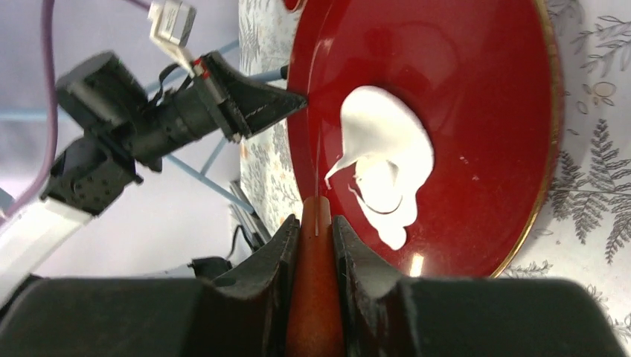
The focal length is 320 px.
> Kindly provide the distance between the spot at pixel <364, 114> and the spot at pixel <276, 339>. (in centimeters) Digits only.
22.6
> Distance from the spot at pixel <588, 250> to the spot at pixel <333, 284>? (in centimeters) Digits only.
14.5
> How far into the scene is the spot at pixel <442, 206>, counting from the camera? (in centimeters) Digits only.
23.4
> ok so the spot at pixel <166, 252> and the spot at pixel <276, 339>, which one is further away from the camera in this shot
spot at pixel <166, 252>
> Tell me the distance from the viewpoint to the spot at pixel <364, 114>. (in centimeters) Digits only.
27.2
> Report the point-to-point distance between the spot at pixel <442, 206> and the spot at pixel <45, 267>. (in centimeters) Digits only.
87.2
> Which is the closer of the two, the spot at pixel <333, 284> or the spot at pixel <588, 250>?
spot at pixel <333, 284>
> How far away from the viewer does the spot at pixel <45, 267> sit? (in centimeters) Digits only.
71.6
